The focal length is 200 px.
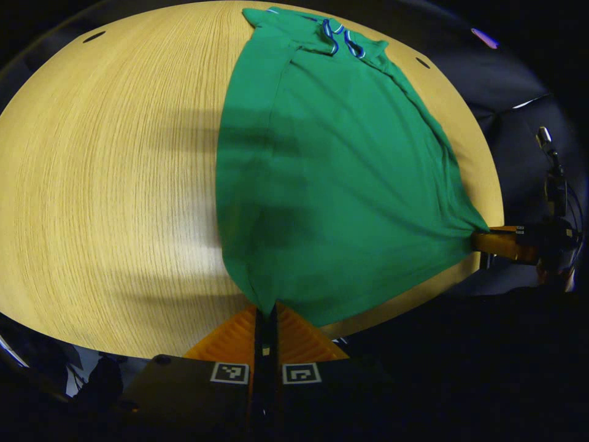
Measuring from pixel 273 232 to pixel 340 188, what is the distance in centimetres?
7.0

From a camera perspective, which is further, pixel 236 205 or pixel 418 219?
pixel 418 219

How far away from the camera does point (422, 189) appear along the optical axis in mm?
190

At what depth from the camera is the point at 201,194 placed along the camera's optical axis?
12.2cm

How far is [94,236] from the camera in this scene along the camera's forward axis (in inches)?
3.42

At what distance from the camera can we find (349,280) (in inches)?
6.24

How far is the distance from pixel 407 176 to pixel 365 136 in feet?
0.217

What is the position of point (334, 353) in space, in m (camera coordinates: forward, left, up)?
(0.072, -0.022, -0.070)

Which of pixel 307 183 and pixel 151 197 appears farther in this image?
pixel 307 183

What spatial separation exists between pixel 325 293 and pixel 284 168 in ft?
0.389

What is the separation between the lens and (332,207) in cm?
15.5

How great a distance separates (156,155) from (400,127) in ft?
0.811

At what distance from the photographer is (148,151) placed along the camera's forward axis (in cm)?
10.3

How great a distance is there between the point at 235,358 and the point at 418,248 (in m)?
0.212

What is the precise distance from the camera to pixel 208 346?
73 mm

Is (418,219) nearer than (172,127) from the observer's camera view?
No

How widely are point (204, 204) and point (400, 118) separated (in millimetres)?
240

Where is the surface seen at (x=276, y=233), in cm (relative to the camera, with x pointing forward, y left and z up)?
(14.2, 1.3, -1.0)

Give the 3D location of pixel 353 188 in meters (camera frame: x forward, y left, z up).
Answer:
(0.163, -0.051, 0.031)

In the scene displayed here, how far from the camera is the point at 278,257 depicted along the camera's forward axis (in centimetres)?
14.3

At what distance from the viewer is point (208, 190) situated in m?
0.124
